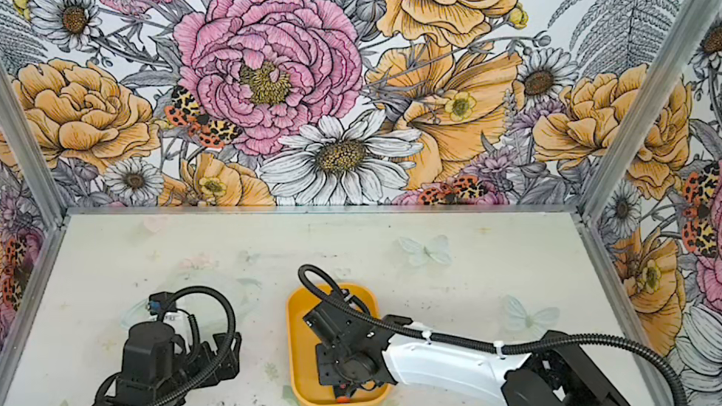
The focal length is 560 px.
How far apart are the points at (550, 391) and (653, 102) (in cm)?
79.9
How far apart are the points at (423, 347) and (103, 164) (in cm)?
84.0
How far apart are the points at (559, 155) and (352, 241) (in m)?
0.467
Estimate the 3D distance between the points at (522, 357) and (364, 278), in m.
0.589
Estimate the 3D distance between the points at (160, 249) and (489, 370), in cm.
79.9
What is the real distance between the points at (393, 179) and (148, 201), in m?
0.551
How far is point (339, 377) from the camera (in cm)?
86.4
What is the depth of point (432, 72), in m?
1.029
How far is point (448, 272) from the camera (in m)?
1.142
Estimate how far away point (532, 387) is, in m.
0.509
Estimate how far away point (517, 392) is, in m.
0.507
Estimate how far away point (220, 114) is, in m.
1.090
